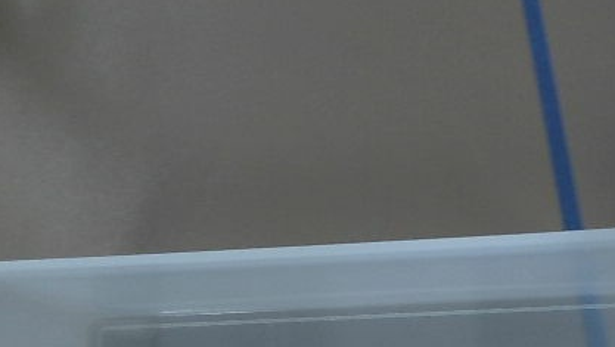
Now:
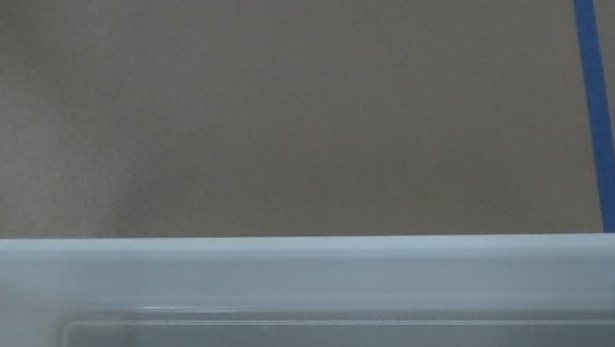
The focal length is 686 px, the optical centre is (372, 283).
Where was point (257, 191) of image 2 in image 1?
[260, 205]
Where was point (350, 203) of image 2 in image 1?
[342, 211]
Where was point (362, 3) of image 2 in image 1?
[343, 30]
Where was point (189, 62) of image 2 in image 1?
[192, 92]
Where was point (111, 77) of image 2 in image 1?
[123, 108]
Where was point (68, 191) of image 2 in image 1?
[92, 213]
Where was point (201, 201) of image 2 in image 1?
[211, 216]
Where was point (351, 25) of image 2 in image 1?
[335, 51]
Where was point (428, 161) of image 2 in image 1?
[409, 171]
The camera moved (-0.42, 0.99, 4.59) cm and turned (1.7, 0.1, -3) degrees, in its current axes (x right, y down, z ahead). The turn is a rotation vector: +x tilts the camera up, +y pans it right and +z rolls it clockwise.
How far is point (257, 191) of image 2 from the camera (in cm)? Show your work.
Same point in image 1: (260, 205)
Lens distortion: small
Corrected for the turn = (260, 205) rotated by (-1.7, -0.1, 3) degrees = (263, 220)
Disparity in y = 220 − 191 = 29 px
Pixels from centre = 220 − 283 = -63 px
Depth = (focal length × move down − pixels from centre × move ahead) / disparity = (686 × 0.99 − (-63) × 4.59) / 29 = (679.14 − (-289.17)) / 29 = 968.31 / 29 = 33.4 cm
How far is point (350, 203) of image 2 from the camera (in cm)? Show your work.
Same point in image 1: (342, 211)
Lens distortion: small
Corrected for the turn = (342, 211) rotated by (-1.7, -0.1, 3) degrees = (344, 230)
Disparity in y = 230 − 203 = 27 px
Pixels from centre = 230 − 283 = -53 px
Depth = (focal length × move down − pixels from centre × move ahead) / disparity = (686 × 0.99 − (-53) × 4.59) / 27 = (679.14 − (-243.27)) / 27 = 922.41 / 27 = 34.2 cm
